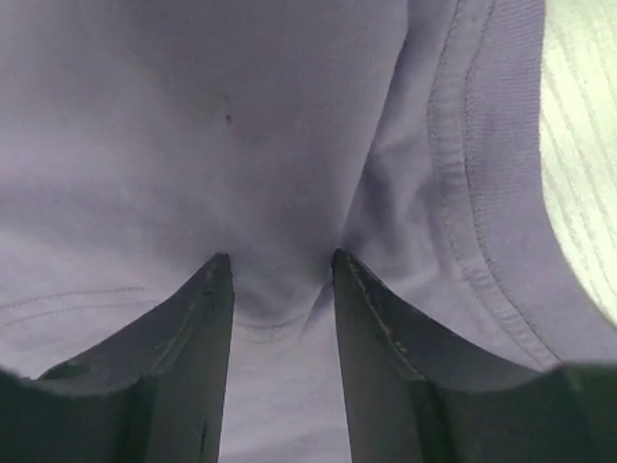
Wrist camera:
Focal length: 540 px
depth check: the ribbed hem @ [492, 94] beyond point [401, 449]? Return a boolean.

True

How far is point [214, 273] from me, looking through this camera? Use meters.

Approximately 0.124m.

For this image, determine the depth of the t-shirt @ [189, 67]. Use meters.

Approximately 0.133m.

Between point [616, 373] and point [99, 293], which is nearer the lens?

Point [616, 373].

